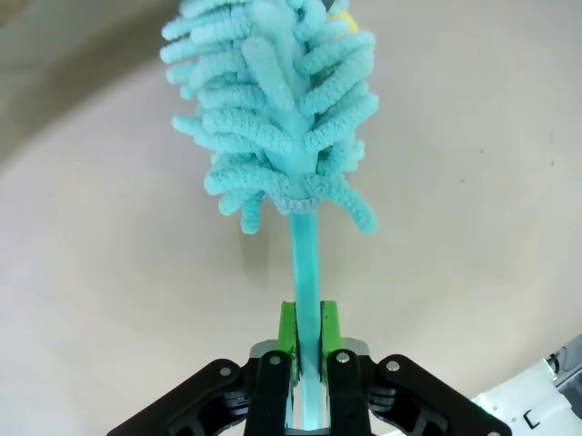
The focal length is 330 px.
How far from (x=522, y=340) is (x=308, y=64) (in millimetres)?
350

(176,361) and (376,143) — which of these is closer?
(376,143)

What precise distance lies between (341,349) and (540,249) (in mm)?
239

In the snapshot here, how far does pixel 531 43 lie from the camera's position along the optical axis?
6.52 inches

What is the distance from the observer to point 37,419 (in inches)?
11.56

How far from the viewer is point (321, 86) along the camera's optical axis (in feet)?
0.313

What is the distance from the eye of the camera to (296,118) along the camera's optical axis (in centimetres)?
10.0

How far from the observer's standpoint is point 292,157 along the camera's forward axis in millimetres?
104

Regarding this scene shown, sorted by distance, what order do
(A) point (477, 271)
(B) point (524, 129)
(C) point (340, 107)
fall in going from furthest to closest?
(A) point (477, 271) → (B) point (524, 129) → (C) point (340, 107)

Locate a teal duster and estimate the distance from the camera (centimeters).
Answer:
(274,119), 10.0 centimeters

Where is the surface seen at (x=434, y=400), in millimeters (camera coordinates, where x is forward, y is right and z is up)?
(81, 43, -52)

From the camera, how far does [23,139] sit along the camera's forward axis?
0.171 metres

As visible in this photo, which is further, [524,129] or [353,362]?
[524,129]

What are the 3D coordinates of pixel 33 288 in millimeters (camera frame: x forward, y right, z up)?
(215, -219, -53)

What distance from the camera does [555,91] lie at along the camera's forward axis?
0.179 m

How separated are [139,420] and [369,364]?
7.6 cm

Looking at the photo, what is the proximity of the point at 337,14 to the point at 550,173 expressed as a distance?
22.6cm

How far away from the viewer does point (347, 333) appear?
0.246 m
